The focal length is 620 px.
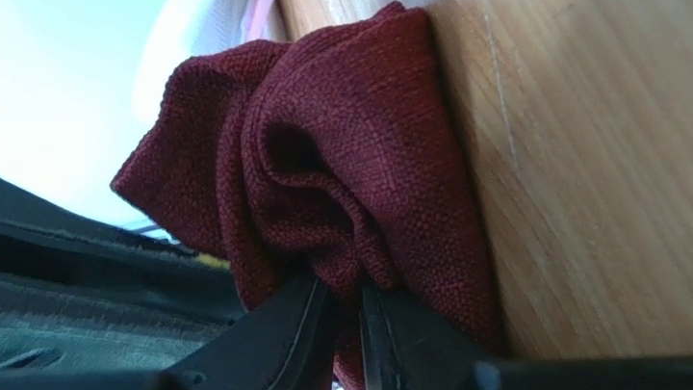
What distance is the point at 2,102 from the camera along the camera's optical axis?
1.969 ft

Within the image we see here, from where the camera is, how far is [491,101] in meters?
0.087

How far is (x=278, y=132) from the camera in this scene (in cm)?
10.9

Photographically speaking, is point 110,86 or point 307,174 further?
point 110,86

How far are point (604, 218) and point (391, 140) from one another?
4.0 cm

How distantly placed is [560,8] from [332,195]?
0.056 m

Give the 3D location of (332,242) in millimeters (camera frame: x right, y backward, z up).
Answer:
(-2, -113, -8)

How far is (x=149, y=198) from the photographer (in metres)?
0.128

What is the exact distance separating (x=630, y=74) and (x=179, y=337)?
0.275 feet

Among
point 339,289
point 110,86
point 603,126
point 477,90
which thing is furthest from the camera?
point 110,86

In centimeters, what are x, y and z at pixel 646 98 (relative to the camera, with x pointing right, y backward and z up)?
(2.6, -5.3, 0.8)

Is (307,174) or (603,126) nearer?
(603,126)

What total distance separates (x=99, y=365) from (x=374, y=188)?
0.059 metres

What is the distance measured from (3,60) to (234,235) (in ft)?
1.800

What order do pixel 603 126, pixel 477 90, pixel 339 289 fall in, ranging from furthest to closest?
pixel 339 289 > pixel 477 90 > pixel 603 126

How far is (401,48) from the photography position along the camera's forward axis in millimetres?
101

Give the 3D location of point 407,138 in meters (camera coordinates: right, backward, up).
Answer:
(0.010, -0.098, 0.009)

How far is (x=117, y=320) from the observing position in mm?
109

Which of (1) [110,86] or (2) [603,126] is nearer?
(2) [603,126]

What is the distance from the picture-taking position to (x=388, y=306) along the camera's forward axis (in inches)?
3.98

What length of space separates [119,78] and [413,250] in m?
0.565

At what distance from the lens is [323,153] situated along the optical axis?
0.347 ft

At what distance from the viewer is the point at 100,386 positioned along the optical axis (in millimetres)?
34
